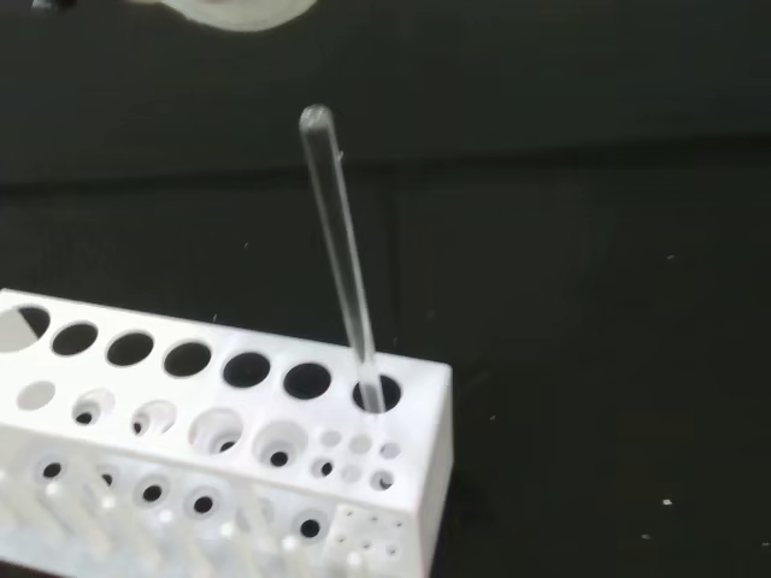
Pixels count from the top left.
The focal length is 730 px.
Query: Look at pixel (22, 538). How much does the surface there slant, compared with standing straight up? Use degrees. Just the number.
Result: 81
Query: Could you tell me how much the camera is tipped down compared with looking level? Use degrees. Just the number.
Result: 48
